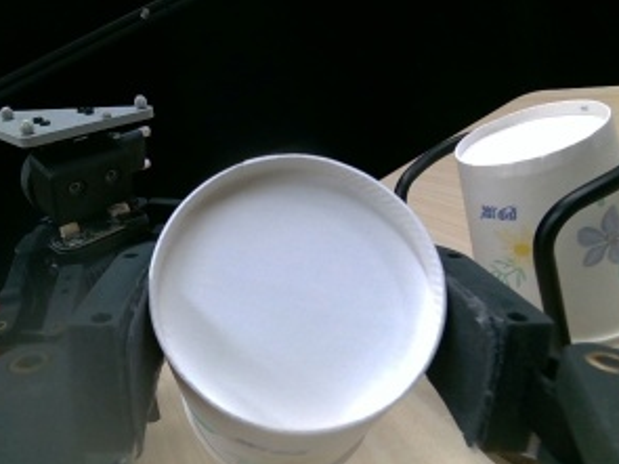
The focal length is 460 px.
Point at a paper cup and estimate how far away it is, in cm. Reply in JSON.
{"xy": [299, 282], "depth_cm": 8.5}
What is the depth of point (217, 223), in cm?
8.8
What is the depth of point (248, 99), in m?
1.018
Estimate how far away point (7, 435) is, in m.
0.053
